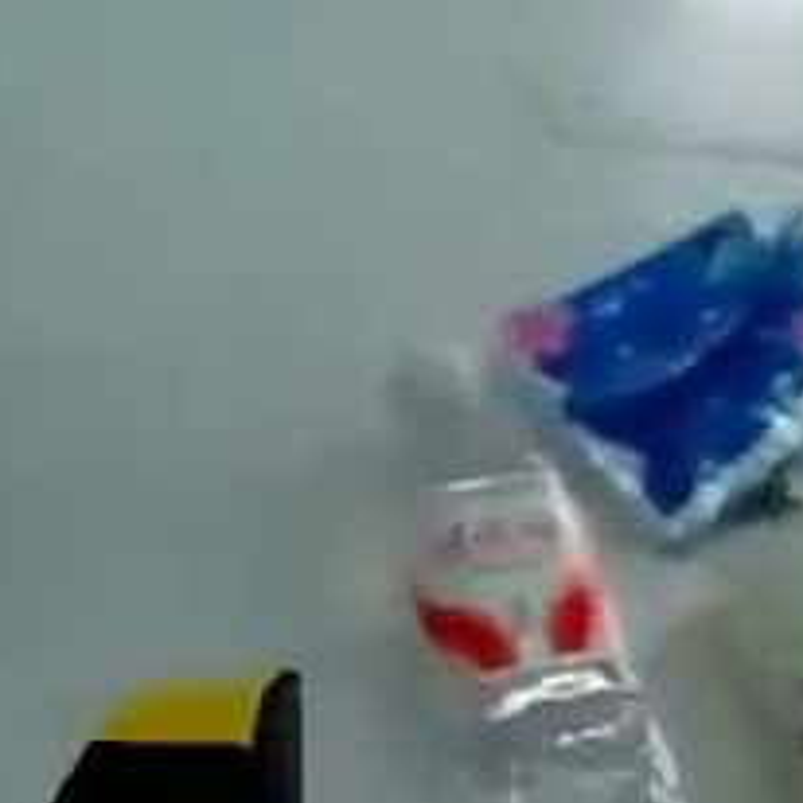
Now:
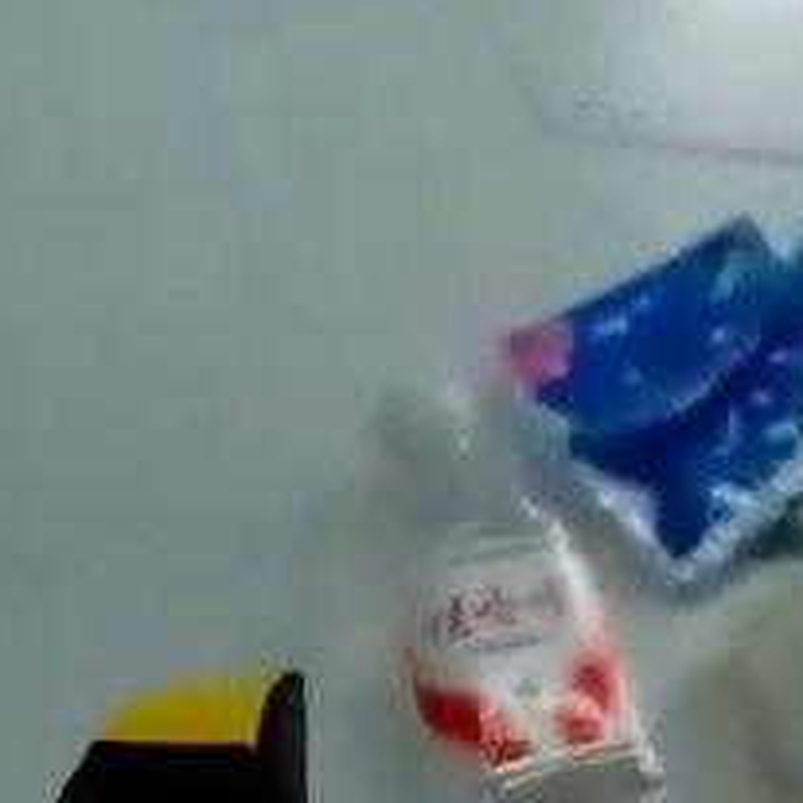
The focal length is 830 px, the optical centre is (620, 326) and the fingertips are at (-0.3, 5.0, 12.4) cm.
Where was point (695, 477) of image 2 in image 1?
[684, 442]
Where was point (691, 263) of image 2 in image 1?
[684, 250]
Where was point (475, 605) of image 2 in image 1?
[474, 531]
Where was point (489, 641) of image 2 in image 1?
[486, 562]
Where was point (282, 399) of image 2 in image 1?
[300, 369]
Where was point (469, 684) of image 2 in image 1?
[468, 599]
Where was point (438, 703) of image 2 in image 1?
[439, 617]
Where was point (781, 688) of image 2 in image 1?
[761, 637]
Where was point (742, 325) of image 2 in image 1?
[730, 305]
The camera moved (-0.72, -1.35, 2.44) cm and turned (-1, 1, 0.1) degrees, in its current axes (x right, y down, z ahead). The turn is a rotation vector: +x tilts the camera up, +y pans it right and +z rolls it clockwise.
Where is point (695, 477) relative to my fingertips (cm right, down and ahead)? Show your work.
In image 1: (684, 442)
Lens distortion: small
Without the rotation = (684, 442) rotated by (1, -1, -0.1) degrees = (670, 427)
Shift in y = 427 − 477 = -50 px
Pixels from centre = 427 − 326 = 101 px
Depth = (focal length × move down − pixels from centre × move ahead) ÷ shift = (830 × (-1.35) − 101 × 2.44) ÷ (-50) = (-1120.5 − 246.44) ÷ (-50) = -1366.94 ÷ (-50) = 27.3 cm
Right of the camera = (x − centre x) × depth ÷ focal length = (695 − 620) × 27.3 ÷ 830 = 2.5 cm
Down from the camera = (y − centre y) × depth ÷ focal length = (477 − 326) × 27.3 ÷ 830 = 5.0 cm
Offset = (right, down, depth) − fingertips = (2.5, 5.0, 27.3) − (-0.3, 5.0, 12.4) = (2.8, 0.0, 14.9) cm
Would closing now pinch that exact spot? no
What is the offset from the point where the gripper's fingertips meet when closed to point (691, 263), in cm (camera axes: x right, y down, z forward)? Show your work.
In image 1: (684, 250)
Lens distortion: small
Without the rotation = (684, 250) rotated by (1, -1, -0.1) degrees = (669, 235)
Shift in y = 235 − 263 = -28 px
Pixels from centre = 235 − 326 = -91 px
Depth = (focal length × move down − pixels from centre × move ahead) ÷ shift = (830 × (-1.35) − (-91) × 2.44) ÷ (-28) = (-1120.5 − (-222.04)) ÷ (-28) = -898.46 ÷ (-28) = 32.1 cm
Right of the camera = (x − centre x) × depth ÷ focal length = (691 − 620) × 32.1 ÷ 830 = 2.7 cm
Down from the camera = (y − centre y) × depth ÷ focal length = (263 − 326) × 32.1 ÷ 830 = -2.4 cm
Offset = (right, down, depth) − fingertips = (2.7, -2.4, 32.1) − (-0.3, 5.0, 12.4) = (3.0, -7.4, 19.7) cm
Would closing now pinch that exact spot? no
